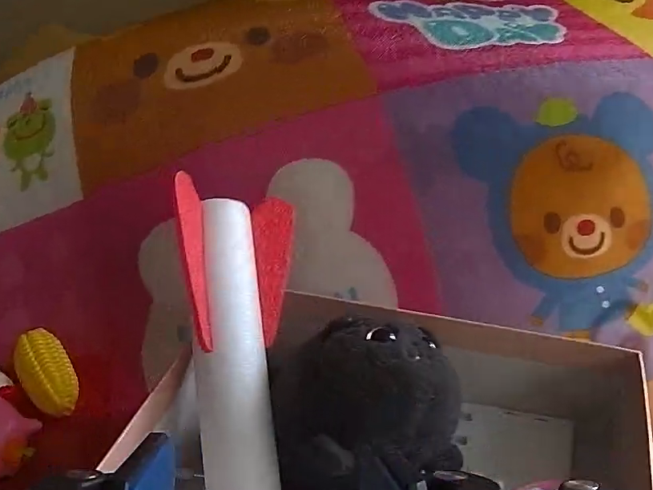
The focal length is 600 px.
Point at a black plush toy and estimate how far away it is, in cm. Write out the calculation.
Position in the image: (364, 385)
Opposite edges: (275, 427), (458, 406)
Apparent size = sqrt((458 - 275)**2 + (427 - 406)**2) = 184 px
Real size ~ 6.8 cm
Depth = focal length * real size / apparent size = 600 * 6.8 / 184 = 22.2 cm
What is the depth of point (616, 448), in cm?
21.4
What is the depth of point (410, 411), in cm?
20.4
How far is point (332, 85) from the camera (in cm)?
33.1
